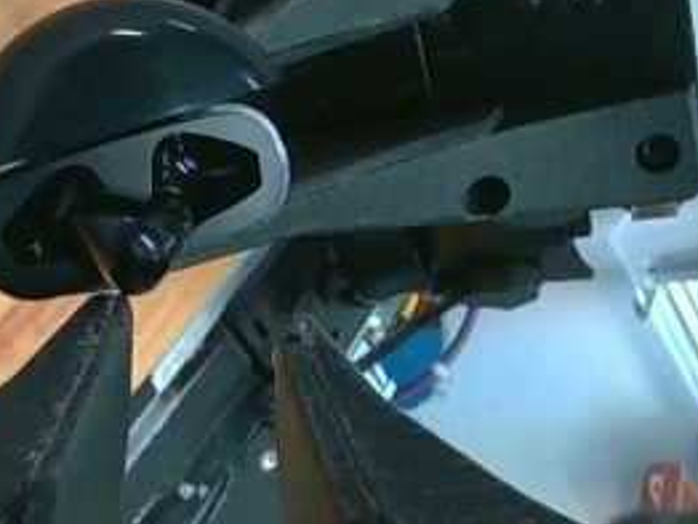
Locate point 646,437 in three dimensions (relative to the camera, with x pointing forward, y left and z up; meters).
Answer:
(0.838, -0.222, -0.132)

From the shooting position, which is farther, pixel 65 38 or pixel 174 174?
pixel 174 174

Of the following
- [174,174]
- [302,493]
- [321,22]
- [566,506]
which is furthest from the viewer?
[566,506]

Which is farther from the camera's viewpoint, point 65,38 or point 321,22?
point 321,22

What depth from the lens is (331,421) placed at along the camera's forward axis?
0.100 m

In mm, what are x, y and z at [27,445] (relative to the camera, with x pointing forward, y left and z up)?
(89, 28, -16)

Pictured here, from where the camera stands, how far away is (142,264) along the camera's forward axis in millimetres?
138

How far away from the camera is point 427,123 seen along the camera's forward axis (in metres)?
0.209

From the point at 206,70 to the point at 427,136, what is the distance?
68mm

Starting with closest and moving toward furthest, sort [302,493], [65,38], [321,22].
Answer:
[302,493]
[65,38]
[321,22]

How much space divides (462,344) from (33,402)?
54.9cm

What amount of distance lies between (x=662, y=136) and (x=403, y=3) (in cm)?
5.8

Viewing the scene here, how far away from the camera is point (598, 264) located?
482 mm

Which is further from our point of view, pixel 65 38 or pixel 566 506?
pixel 566 506

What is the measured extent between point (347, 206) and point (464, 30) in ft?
0.171

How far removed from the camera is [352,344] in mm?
572

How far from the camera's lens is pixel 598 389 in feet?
2.600

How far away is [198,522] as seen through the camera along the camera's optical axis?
1.552 ft

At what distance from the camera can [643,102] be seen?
0.200m

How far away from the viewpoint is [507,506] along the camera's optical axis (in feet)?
0.267

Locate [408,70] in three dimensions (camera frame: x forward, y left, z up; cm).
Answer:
(21.9, -1.2, 4.0)

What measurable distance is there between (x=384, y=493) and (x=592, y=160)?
0.432 feet

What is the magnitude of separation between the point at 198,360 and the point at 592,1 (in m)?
0.325
